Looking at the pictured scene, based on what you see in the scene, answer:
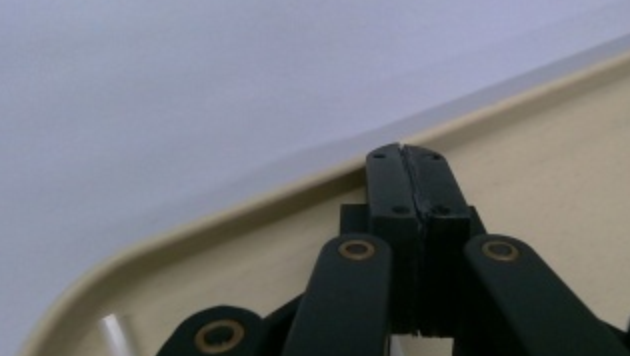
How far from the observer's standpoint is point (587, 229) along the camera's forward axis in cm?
11.2

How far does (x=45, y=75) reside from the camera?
0.12 m

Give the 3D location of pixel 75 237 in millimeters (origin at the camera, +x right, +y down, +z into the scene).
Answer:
(-56, 14, 109)

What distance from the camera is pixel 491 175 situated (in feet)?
0.37

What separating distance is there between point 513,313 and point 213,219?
6.5 centimetres

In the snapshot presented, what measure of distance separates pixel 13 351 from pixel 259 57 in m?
0.09

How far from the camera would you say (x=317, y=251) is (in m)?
0.11

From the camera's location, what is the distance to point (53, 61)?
0.12 meters

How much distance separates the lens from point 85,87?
12.2 centimetres

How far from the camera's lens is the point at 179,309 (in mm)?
100

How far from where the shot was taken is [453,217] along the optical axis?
7.6 cm

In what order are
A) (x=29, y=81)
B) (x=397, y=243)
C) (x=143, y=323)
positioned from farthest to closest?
(x=29, y=81) → (x=143, y=323) → (x=397, y=243)

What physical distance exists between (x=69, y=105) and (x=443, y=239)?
102 mm

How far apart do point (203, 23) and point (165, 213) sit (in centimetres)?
5.7

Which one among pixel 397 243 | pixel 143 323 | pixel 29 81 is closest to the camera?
pixel 397 243

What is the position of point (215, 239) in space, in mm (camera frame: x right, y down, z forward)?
(-22, 14, 100)

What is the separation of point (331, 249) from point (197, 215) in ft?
0.16

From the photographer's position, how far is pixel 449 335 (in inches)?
3.13

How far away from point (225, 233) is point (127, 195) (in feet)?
0.10

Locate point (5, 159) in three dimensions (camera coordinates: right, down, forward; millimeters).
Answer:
(-76, -5, 114)

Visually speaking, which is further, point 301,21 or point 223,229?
point 301,21

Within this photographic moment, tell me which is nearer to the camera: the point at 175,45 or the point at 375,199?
the point at 375,199
